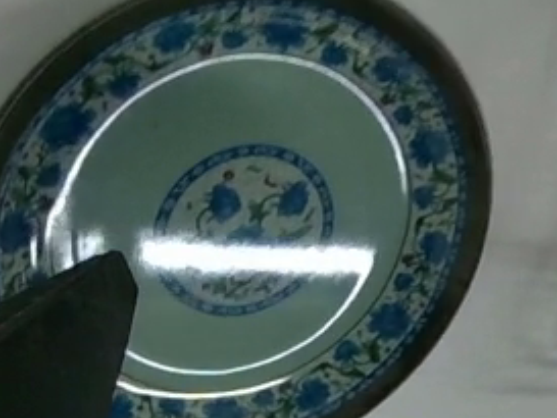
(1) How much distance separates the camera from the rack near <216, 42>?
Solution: rack not found
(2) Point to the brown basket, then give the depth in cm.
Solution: not in the image
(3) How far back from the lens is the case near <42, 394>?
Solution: no case visible
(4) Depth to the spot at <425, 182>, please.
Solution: 24.4cm
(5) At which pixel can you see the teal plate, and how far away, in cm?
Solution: <229, 213>, 23.0cm
